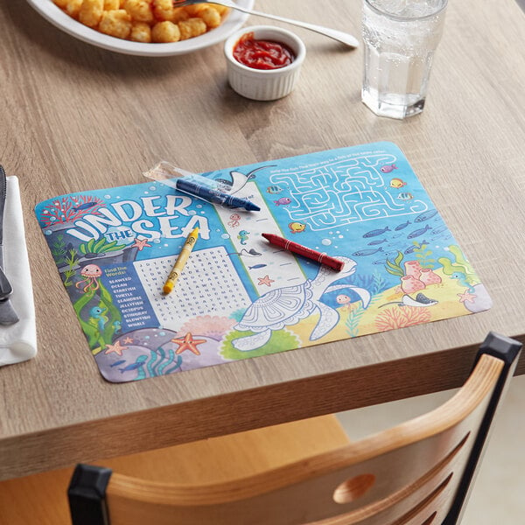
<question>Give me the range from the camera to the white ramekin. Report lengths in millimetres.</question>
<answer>The white ramekin sits about 1269 millimeters away.</answer>
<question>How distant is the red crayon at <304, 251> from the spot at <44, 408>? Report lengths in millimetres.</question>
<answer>Looks like 275 millimeters.</answer>
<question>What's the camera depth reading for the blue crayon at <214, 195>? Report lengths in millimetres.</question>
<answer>1172 millimeters from the camera.</answer>
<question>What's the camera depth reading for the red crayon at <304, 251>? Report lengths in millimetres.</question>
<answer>About 1127 millimeters.</answer>
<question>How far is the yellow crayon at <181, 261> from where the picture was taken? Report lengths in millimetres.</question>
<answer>It's about 1111 millimeters away.</answer>
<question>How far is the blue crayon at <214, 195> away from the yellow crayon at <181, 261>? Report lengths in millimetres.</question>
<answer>Roughly 91 millimeters in a straight line.</answer>
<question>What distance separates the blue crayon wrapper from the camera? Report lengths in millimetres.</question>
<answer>Roughly 1200 millimeters from the viewpoint.</answer>
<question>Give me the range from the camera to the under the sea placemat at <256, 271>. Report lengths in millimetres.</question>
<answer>It's 1115 millimeters away.</answer>
